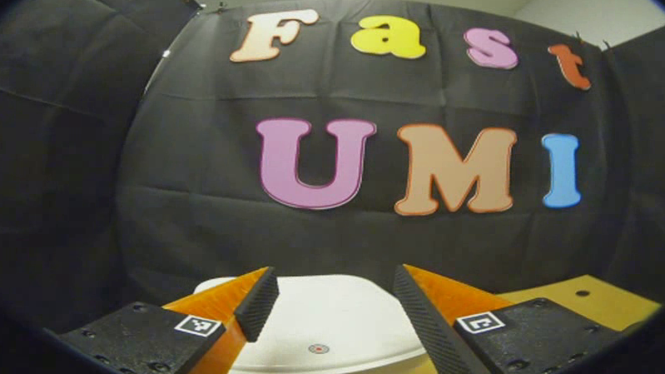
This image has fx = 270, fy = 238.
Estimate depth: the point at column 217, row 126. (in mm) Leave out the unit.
714
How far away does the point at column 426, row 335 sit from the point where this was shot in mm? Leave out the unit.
91
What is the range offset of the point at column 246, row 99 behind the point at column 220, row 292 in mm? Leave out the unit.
606
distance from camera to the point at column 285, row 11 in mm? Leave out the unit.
700
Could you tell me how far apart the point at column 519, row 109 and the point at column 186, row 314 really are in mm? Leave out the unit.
849
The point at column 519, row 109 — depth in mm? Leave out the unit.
593
